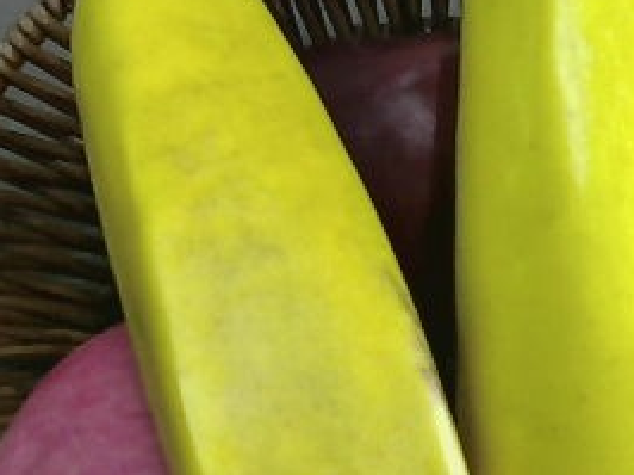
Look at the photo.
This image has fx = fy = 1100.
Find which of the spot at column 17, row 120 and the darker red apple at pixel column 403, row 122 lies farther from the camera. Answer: the spot at column 17, row 120
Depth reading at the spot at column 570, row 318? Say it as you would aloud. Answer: six inches
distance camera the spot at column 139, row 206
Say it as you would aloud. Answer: six inches
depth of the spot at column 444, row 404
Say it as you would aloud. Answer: six inches
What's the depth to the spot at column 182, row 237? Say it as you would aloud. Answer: six inches
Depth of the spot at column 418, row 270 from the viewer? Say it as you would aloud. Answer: seven inches
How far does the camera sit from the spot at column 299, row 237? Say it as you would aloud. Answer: six inches
